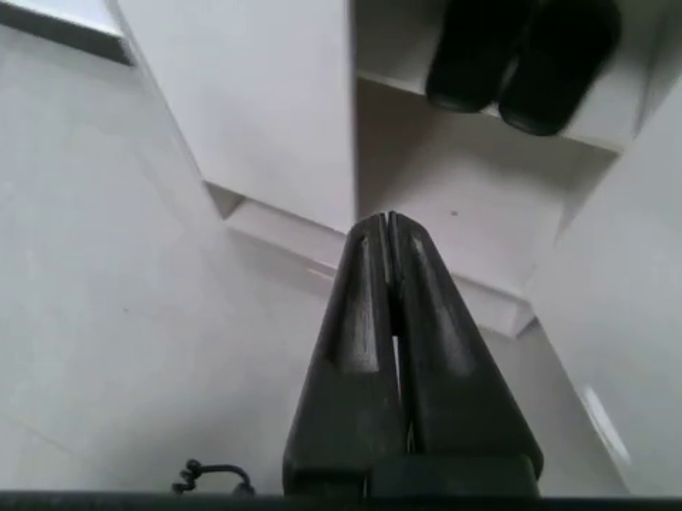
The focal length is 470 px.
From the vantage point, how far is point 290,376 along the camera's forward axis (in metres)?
0.81

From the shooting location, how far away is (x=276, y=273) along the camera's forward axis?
0.89 meters

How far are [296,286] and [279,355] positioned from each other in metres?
0.13

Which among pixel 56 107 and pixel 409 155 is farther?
pixel 56 107

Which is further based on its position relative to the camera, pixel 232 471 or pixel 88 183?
pixel 88 183

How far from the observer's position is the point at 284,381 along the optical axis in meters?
0.80

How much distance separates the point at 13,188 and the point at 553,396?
1.19 m

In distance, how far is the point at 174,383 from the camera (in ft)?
2.68

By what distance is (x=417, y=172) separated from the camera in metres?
0.78

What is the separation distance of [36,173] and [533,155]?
3.477ft

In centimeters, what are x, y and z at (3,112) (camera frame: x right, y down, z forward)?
(-83.7, -35.5, 116.3)

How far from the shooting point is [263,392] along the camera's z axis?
2.617 feet

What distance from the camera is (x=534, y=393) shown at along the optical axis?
29.96 inches

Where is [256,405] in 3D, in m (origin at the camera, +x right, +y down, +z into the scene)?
(-0.143, 0.254, 0.790)

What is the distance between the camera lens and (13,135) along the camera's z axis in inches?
44.50

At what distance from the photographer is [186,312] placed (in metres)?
0.87

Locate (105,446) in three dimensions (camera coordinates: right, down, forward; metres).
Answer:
(-0.394, 0.321, 0.784)

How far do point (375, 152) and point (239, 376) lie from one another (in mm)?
458

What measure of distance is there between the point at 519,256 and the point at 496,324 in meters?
0.14

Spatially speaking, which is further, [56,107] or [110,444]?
[56,107]

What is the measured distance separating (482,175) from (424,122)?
0.15m
